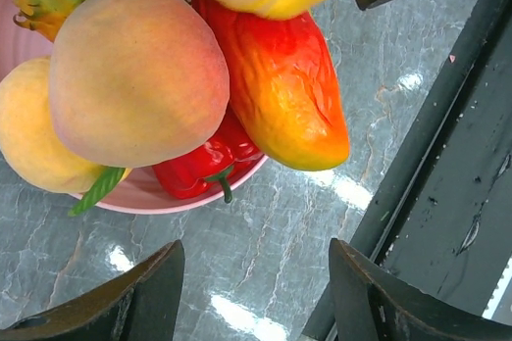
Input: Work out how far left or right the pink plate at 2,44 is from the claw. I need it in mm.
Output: It comes to 157 mm to the left.
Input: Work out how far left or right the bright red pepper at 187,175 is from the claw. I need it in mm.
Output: It comes to 38 mm to the left.
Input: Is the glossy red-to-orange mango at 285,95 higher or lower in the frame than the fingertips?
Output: In the frame, the glossy red-to-orange mango at 285,95 appears higher than the fingertips.
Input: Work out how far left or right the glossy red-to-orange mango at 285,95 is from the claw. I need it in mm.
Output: It comes to 14 mm to the right.
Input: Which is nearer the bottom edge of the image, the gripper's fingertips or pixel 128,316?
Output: Pixel 128,316 is closer to the bottom edge than the gripper's fingertips.
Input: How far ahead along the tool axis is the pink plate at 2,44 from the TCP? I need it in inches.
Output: 5.7 in or so.
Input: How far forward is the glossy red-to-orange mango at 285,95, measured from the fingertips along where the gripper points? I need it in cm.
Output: It's 7.1 cm.
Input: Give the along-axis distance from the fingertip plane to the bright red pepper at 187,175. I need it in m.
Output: Still 0.067 m.
